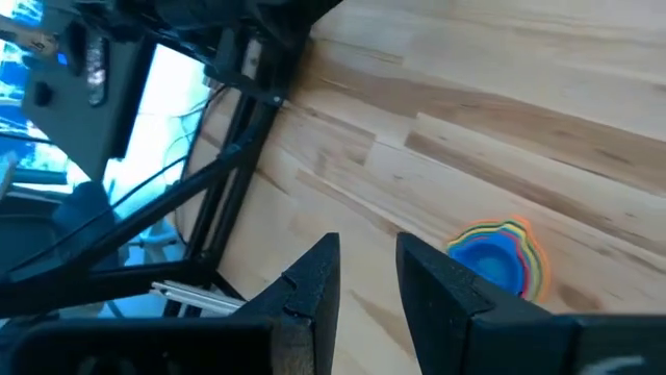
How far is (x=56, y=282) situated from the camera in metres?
0.390

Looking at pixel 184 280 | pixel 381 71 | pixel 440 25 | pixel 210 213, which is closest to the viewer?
pixel 440 25

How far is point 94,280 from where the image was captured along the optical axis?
0.425 metres

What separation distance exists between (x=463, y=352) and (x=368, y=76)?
422mm

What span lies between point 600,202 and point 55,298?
0.591m

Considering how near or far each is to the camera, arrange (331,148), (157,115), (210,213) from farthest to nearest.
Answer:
(157,115) > (210,213) > (331,148)

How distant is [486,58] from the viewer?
363mm

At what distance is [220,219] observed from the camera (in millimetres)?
566

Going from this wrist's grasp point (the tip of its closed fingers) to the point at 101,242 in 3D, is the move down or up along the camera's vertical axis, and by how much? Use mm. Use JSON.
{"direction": "down", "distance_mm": 48}

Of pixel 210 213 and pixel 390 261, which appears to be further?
pixel 210 213

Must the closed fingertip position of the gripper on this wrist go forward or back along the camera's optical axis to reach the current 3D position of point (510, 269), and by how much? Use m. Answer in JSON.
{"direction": "forward", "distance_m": 0.167}

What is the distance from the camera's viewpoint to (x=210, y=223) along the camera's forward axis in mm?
582

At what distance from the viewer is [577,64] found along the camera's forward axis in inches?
12.50

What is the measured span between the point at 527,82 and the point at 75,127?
95.7 cm

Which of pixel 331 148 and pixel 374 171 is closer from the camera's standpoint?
pixel 374 171

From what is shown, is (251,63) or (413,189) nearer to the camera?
(413,189)

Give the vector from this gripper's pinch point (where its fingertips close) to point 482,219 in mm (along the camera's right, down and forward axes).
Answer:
(139, 13, 244)

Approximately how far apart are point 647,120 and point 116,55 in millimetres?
900

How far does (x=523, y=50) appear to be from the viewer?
0.344 meters

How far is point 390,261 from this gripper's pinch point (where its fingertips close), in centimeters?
31.0

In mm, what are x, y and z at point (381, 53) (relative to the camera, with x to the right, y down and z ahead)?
(54, -175, 437)

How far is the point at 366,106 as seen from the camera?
0.443 m

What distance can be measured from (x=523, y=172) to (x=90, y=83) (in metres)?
0.905

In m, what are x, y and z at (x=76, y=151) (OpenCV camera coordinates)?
(-0.630, -0.089, 0.800)

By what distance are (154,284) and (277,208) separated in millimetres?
211

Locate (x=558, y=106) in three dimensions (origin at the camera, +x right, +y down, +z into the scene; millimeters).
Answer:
(211, -79, 323)

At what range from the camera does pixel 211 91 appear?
622 millimetres
